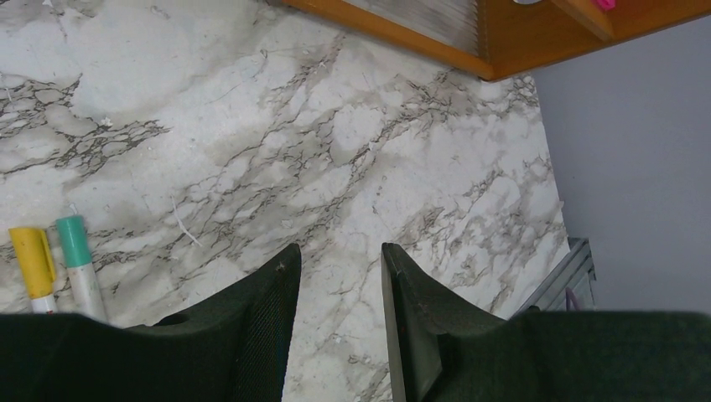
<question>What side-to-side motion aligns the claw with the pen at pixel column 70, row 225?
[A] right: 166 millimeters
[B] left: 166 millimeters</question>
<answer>[B] left: 166 millimeters</answer>
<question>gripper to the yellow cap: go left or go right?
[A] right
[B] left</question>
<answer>[B] left</answer>
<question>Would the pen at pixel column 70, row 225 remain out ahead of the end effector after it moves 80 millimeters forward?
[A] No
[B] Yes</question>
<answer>[A] No</answer>
